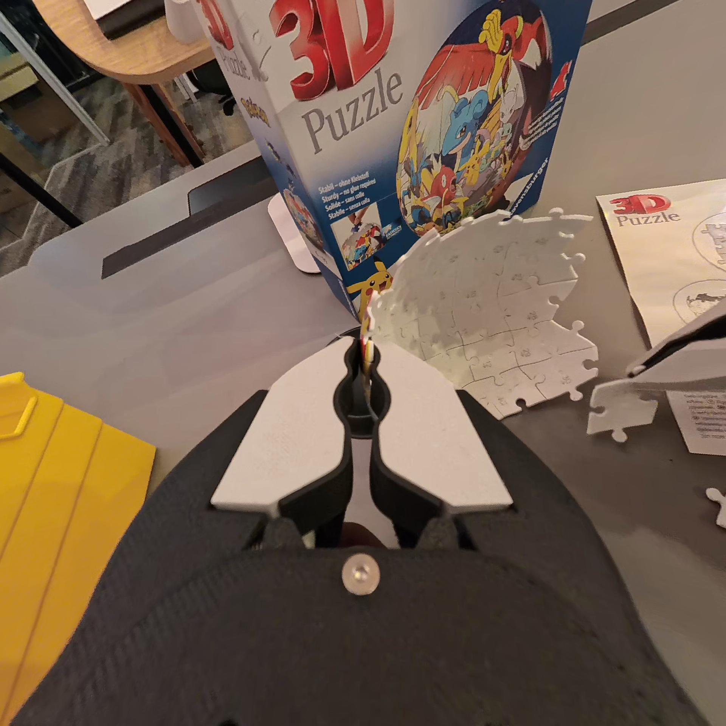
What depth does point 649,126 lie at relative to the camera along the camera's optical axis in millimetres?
278

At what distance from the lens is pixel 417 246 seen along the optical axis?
13.8cm

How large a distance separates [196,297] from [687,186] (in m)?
0.439

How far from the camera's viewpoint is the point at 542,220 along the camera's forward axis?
0.458 feet

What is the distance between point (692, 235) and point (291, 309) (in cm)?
30.6

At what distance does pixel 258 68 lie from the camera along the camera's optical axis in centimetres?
11.3

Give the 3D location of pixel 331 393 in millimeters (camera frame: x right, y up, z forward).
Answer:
(-10, -9, 93)

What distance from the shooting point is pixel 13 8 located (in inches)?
129.54

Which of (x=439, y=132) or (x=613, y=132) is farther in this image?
(x=613, y=132)

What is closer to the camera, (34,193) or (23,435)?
(23,435)

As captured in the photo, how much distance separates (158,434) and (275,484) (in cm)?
23.2

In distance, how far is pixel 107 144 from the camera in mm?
2920

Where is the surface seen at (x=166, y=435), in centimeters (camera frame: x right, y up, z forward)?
(-15.7, -5.8, 24.3)

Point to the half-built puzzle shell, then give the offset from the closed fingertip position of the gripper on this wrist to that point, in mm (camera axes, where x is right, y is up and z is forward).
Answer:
(491, 314), offset (74, 18, 33)

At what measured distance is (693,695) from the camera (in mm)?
118

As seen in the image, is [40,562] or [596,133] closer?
[40,562]

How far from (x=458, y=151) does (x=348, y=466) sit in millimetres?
201

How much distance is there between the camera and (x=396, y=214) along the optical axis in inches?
7.62
